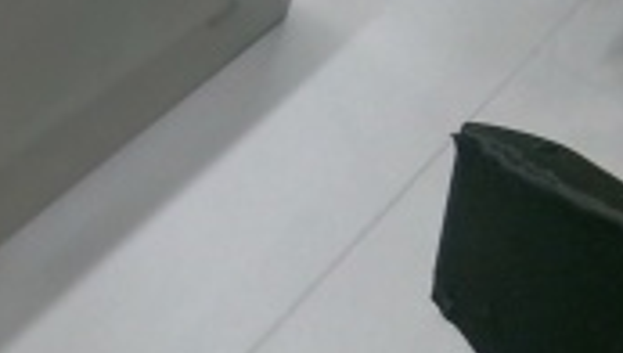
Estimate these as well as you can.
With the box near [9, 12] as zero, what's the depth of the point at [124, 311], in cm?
5.9
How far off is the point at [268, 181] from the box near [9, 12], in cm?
12.5
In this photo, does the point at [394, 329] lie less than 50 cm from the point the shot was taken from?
yes
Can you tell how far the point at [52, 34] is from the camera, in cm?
18.4
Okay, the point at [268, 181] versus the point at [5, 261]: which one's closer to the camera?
point at [5, 261]
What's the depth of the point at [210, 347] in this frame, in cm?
22.5
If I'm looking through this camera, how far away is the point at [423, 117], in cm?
31.3
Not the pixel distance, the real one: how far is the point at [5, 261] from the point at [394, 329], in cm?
12.1
